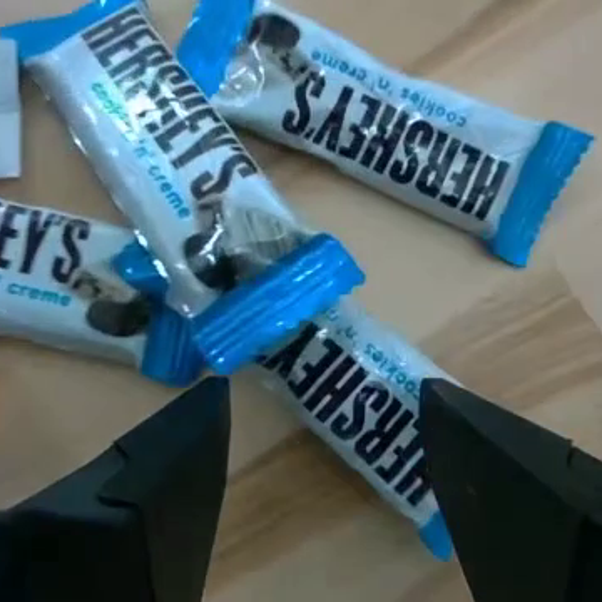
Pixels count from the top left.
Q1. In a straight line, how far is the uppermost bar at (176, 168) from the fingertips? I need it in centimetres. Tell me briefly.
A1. About 5.5 cm straight-line.

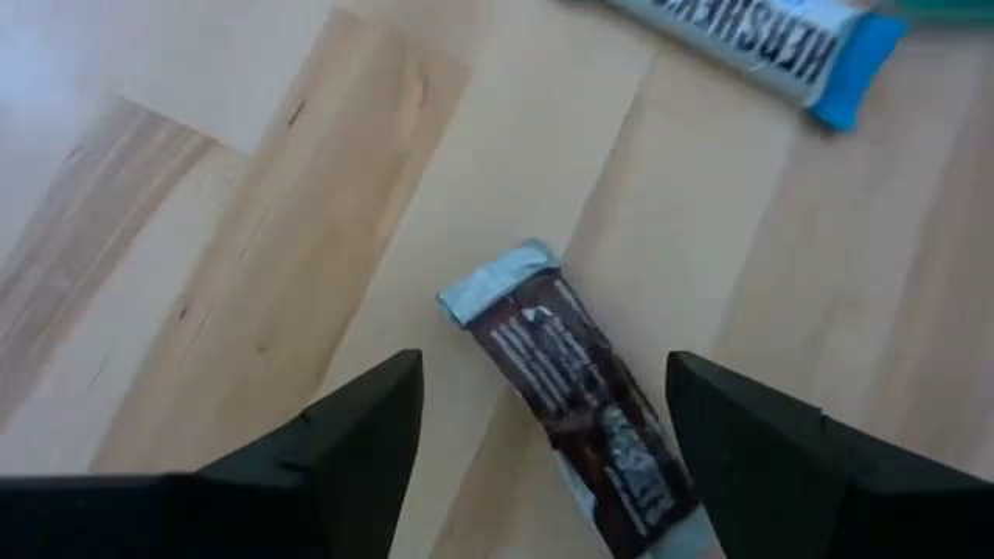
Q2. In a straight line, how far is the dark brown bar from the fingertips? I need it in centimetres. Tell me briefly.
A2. About 1.8 cm straight-line.

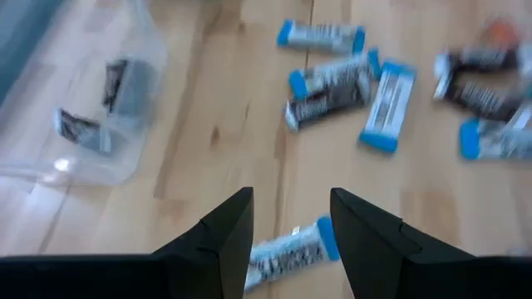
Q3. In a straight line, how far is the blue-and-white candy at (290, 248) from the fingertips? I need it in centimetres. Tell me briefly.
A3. About 11.5 cm straight-line.

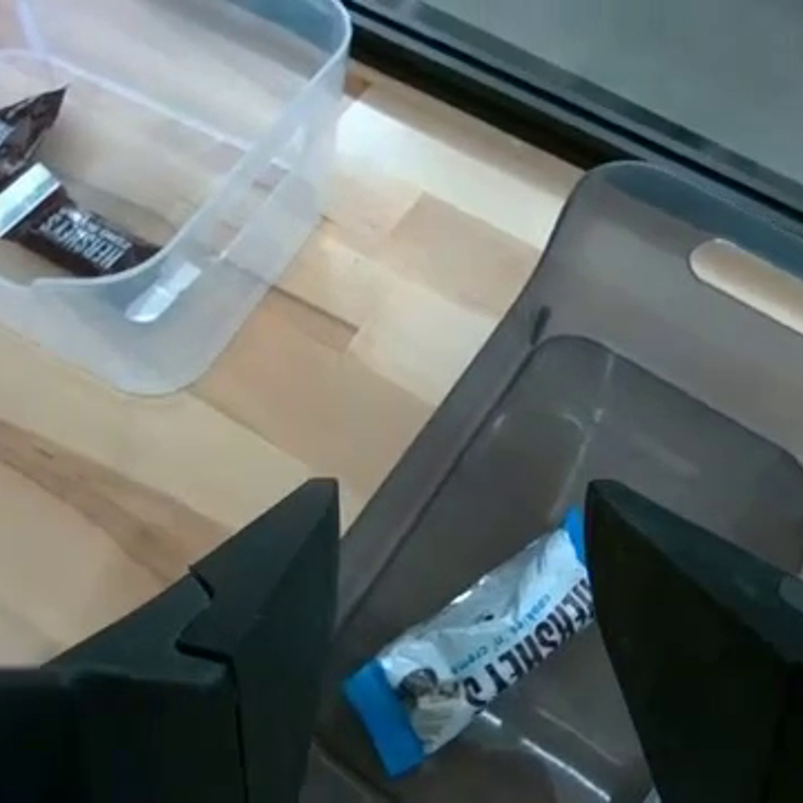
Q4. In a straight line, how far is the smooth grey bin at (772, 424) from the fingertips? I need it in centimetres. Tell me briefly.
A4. About 19.3 cm straight-line.

